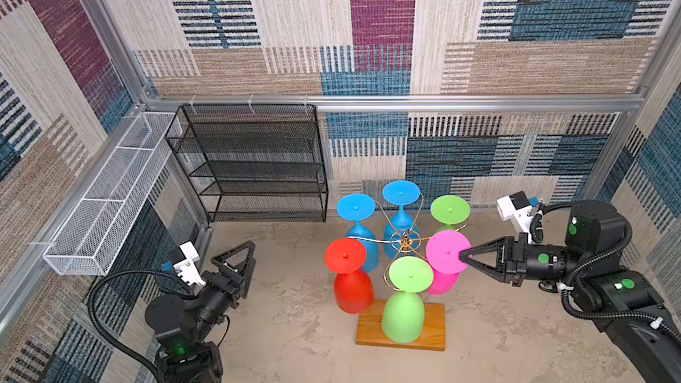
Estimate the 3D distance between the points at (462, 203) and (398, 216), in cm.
14.1
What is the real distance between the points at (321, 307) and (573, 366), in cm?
62.3
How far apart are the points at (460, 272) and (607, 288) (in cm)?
20.8
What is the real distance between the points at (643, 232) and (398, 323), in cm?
70.6
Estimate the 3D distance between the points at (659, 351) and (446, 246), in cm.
31.5
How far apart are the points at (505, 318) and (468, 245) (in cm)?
42.4
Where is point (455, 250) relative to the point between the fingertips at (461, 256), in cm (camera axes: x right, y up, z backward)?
-0.8, 0.9, -0.3
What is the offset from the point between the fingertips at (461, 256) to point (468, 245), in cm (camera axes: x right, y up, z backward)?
1.3, 1.8, -0.1
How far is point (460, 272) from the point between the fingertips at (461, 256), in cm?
2.8
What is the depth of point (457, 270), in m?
0.641
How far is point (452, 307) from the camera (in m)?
1.013
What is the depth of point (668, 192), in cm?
89.2
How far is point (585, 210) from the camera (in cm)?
54.4
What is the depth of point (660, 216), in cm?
92.3
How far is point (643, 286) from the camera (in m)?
0.514
